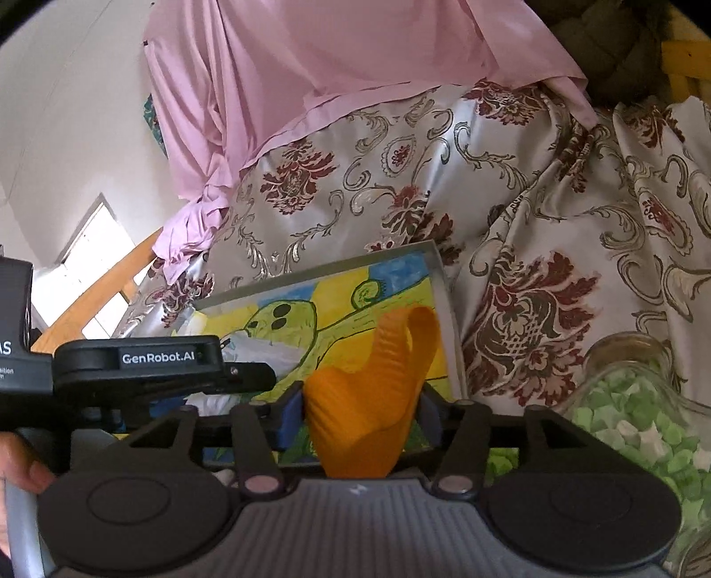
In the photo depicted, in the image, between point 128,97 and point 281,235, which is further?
point 128,97

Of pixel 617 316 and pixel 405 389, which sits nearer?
pixel 405 389

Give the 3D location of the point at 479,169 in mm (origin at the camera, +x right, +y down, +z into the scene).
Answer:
(146, -171, 359)

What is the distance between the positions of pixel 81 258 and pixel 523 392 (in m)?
2.171

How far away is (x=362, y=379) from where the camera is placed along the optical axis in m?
0.130

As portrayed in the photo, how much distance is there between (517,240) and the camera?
11.78 inches

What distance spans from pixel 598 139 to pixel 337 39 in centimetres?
65.7

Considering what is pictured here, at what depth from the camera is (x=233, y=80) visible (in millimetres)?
716

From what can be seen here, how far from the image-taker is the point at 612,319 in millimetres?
182

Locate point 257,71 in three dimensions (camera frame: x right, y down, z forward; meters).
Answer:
(-0.282, -0.656, 0.702)

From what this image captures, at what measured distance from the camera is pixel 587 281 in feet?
0.736

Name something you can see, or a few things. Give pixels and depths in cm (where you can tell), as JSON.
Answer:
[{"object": "cloth", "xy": [533, 222], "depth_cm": 31.6}, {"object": "packet", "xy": [262, 351]}, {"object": "clear glass jar", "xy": [631, 418]}]

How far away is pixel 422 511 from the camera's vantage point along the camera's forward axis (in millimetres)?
50

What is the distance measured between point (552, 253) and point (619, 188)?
0.553 feet

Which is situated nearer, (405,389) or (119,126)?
(405,389)

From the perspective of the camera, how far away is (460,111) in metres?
0.369

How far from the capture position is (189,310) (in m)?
0.432

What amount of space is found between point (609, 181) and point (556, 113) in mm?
126
